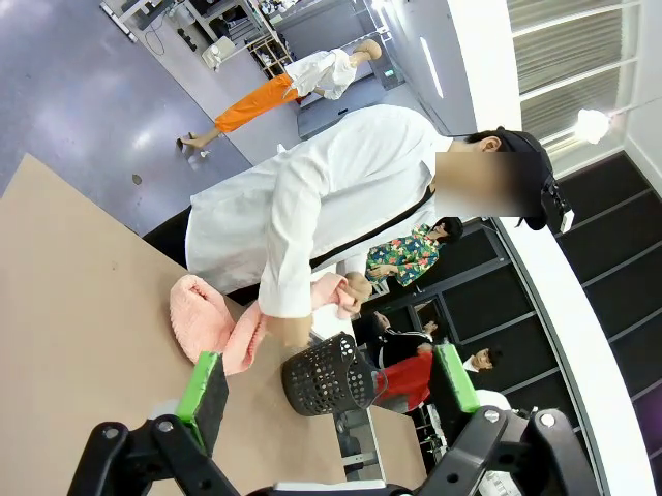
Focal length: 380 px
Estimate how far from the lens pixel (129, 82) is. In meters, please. About 2.30 m
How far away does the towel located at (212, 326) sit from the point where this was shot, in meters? About 0.72 m
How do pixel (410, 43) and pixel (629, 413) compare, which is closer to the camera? Pixel (629, 413)
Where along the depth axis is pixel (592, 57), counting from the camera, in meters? About 3.25 m
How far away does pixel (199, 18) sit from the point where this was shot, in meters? About 3.72 m
